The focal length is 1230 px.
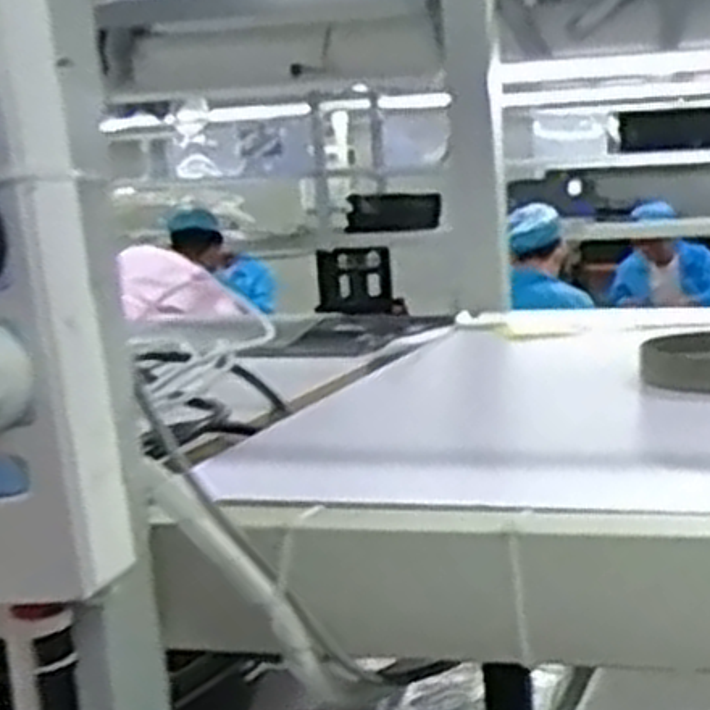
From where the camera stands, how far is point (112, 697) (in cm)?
44.7

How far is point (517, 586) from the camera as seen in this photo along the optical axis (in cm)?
43.0

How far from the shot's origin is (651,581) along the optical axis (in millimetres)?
412

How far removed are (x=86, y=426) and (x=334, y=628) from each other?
12.2 centimetres

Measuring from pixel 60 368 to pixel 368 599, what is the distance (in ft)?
0.46

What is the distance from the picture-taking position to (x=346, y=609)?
45.4 cm

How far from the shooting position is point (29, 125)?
39.4cm

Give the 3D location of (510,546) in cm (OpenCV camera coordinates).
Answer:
(5.5, 6.8, 42.8)

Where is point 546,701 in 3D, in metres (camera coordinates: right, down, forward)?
(0.218, 0.396, 1.369)

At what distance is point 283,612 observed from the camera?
0.46 meters

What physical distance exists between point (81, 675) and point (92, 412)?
102 mm

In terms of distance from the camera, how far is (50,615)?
0.43 metres

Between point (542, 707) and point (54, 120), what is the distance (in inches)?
43.55

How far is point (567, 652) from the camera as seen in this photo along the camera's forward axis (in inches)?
16.92

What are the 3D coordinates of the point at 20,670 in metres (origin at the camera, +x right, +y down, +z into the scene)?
(-0.114, 0.109, 0.432)

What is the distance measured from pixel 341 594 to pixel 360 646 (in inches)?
0.82

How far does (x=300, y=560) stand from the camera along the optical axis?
1.496 ft

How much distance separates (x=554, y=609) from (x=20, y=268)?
0.21 metres
